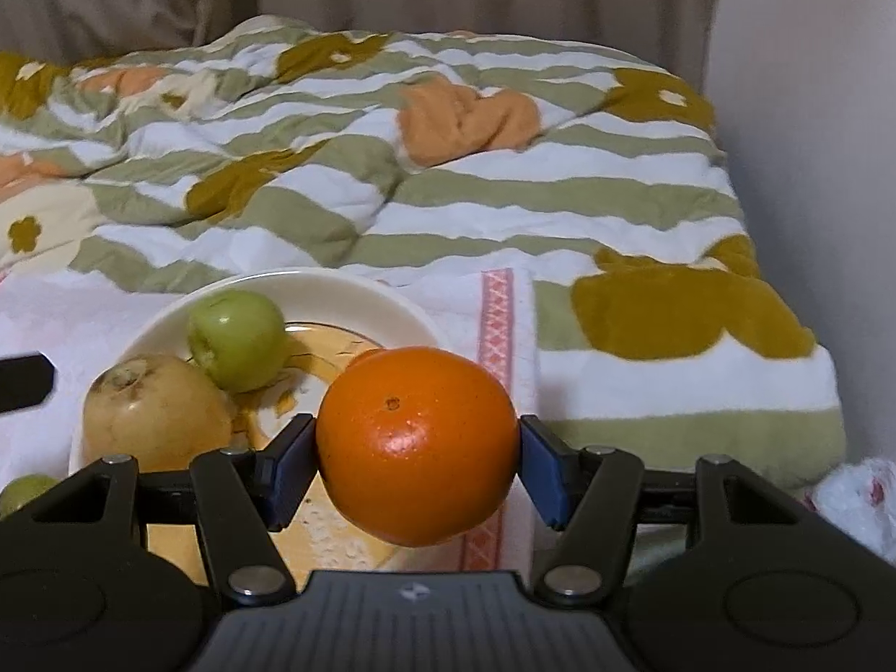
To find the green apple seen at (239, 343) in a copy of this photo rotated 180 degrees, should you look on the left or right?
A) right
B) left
A) right
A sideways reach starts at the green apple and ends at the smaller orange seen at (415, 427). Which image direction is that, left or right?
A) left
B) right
B) right
